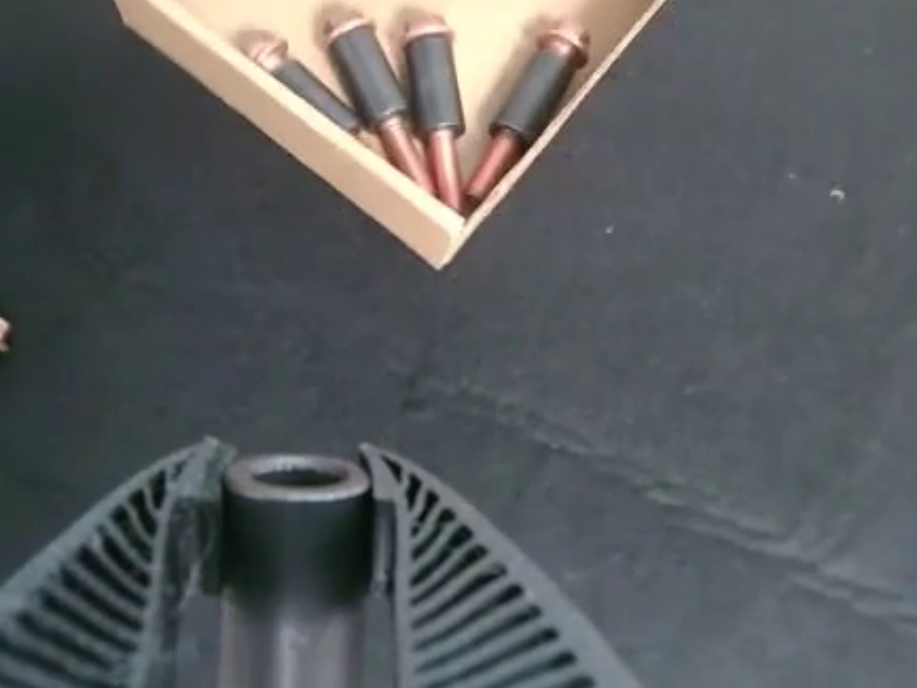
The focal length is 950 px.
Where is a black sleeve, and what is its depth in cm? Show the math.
Pixel: (295, 644)
Opposite edges: (220, 615), (364, 622)
Apparent size = √((364 − 220)² + (622 − 615)²) = 144 px
Actual size ≈ 1.9 cm
Distance from the camera = focal length × actual size / apparent size = 950 × 1.9 / 144 = 12.5 cm
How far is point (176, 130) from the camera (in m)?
0.35
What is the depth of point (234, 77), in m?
0.33
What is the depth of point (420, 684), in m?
0.09
